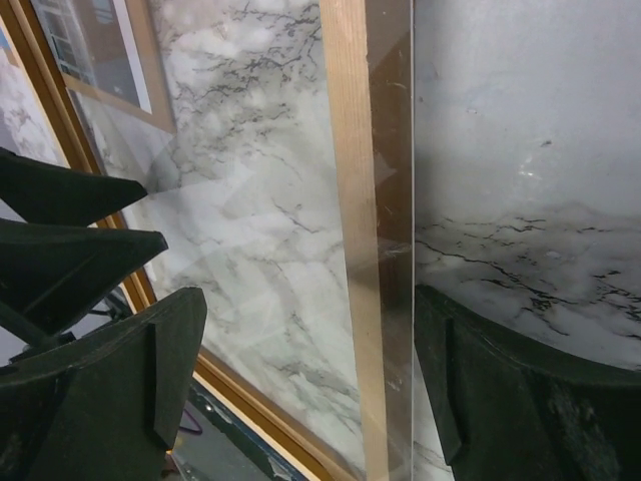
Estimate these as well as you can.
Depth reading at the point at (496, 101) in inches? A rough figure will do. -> around 4 in
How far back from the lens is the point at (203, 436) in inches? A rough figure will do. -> around 22 in
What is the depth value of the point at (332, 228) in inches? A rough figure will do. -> around 7 in
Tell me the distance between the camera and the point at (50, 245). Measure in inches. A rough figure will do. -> around 8 in
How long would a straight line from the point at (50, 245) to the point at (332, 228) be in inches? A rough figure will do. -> around 6 in
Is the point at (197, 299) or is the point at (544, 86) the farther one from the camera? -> the point at (197, 299)
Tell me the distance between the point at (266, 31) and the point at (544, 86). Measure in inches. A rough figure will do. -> around 4 in
